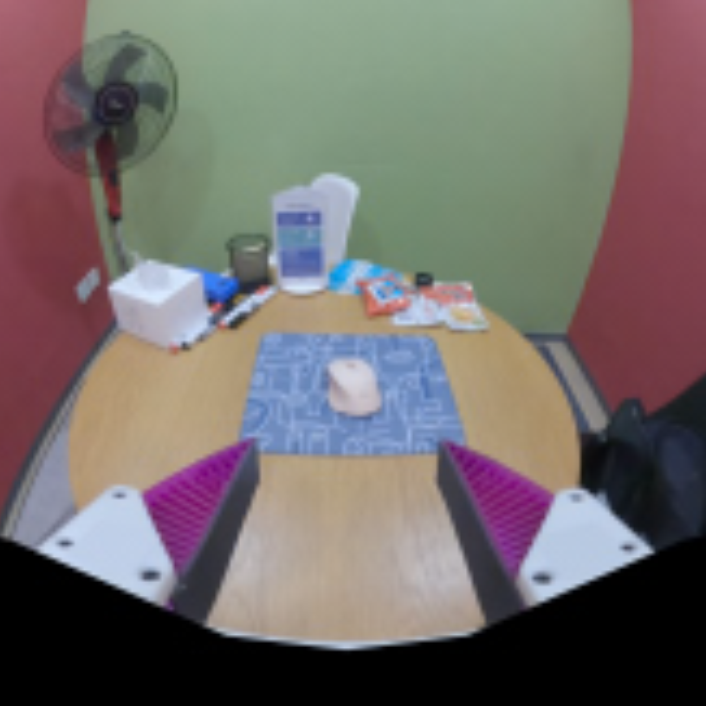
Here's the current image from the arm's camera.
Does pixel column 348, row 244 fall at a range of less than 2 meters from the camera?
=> Yes.
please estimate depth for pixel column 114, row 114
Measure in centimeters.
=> Looking through the camera, pixel column 114, row 114 is about 72.4 centimeters away.
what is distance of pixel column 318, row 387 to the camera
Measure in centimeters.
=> From where the picture was taken, pixel column 318, row 387 is about 55.6 centimeters away.
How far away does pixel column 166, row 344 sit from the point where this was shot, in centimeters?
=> In this image, the depth of pixel column 166, row 344 is roughly 59.0 centimeters.
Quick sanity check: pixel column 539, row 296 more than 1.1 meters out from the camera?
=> Yes.
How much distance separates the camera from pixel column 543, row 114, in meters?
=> The estimated depth of pixel column 543, row 114 from the camera is 1.150 meters.
